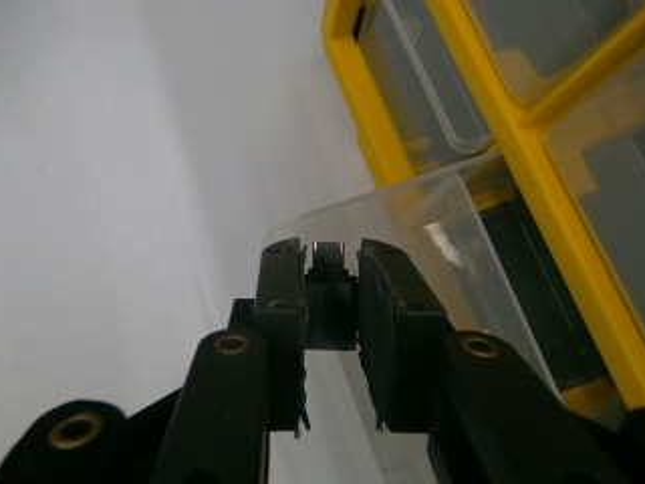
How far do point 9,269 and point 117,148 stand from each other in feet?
0.31

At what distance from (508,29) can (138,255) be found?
208 mm

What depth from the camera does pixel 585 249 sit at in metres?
0.15

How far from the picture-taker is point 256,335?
2.74 inches

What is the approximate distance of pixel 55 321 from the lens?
23.0 cm

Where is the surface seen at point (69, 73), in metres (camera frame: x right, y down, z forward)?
(-0.162, -0.108, 0.267)

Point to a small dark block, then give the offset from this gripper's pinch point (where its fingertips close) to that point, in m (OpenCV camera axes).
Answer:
[329, 293], offset (0.002, 0.004, -0.023)

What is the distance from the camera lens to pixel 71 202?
0.25 m

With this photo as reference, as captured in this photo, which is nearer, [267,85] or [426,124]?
[426,124]

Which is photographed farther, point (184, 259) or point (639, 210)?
point (184, 259)

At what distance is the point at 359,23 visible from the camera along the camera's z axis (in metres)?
0.26

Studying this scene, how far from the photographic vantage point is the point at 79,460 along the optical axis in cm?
4.9

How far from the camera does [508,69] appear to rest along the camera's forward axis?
15.5cm

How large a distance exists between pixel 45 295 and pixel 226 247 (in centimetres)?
10.5

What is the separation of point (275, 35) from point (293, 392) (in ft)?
0.90

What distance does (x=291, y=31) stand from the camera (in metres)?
0.29

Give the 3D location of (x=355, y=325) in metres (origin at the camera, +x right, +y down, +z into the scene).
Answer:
(0.007, 0.017, 0.091)
